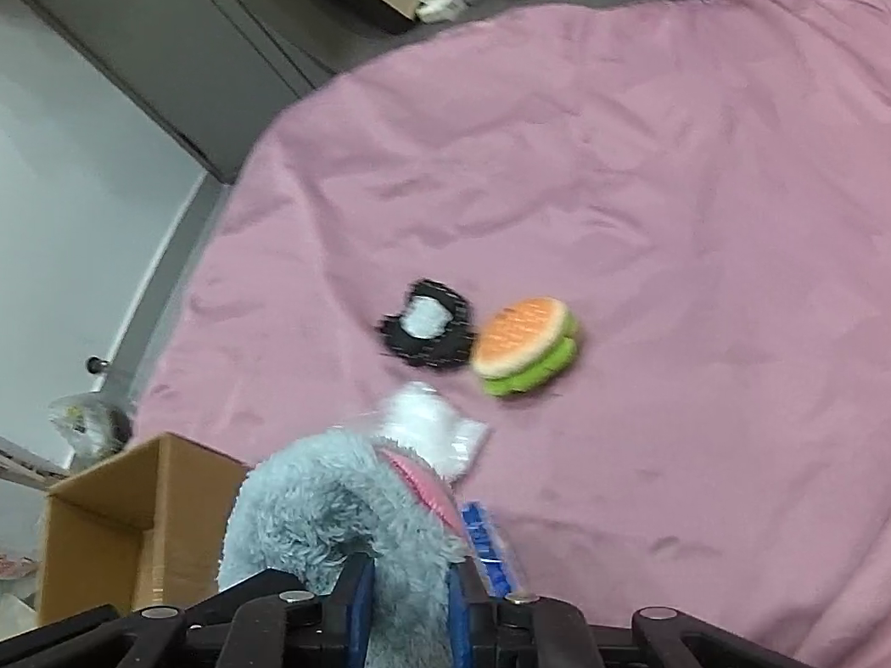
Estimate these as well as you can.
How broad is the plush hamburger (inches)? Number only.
2.4
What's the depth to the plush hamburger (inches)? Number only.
12.9
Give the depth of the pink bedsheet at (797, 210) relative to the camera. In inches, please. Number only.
11.7
